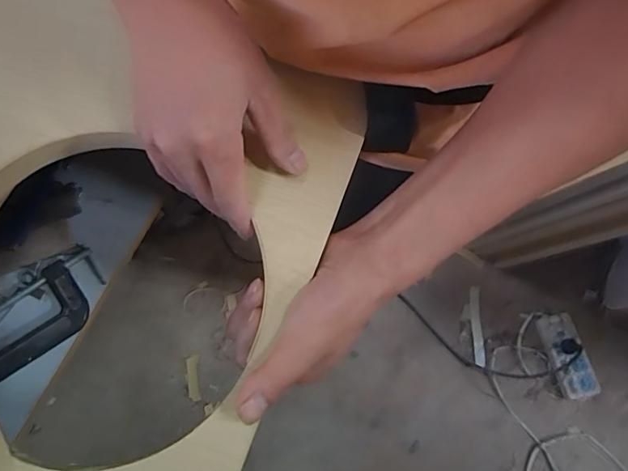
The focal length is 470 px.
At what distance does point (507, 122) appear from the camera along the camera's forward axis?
27.9 cm

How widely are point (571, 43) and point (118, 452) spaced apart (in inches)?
46.37

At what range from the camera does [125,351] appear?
1.140m

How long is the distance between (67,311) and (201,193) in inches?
19.29

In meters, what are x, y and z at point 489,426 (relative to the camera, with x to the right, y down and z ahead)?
(0.403, 0.442, 1.142)

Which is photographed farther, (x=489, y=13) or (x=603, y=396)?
(x=603, y=396)

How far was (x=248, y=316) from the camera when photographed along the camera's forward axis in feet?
0.980

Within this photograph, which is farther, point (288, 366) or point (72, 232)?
point (72, 232)

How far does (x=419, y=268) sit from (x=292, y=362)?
0.322 feet

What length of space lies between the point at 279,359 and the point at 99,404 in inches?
39.76

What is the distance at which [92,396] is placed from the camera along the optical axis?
1090 millimetres

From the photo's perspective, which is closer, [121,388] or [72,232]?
[72,232]

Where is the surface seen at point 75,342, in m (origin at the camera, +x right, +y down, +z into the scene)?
(-0.354, 0.159, 0.677)

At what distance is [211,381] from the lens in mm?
1164

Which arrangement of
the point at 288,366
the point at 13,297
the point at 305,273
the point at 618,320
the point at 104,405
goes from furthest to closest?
the point at 618,320 > the point at 104,405 > the point at 13,297 > the point at 305,273 > the point at 288,366

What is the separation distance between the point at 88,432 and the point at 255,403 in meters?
1.015

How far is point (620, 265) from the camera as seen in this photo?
1225 mm

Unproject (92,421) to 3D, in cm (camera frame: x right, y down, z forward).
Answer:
(-52.2, 43.8, 107.7)

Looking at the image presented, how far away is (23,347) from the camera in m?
0.637

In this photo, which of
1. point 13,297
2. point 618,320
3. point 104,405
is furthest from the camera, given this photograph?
point 618,320

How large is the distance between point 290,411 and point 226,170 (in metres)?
0.969

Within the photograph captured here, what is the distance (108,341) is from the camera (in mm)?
1126

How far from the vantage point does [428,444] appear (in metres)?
1.130
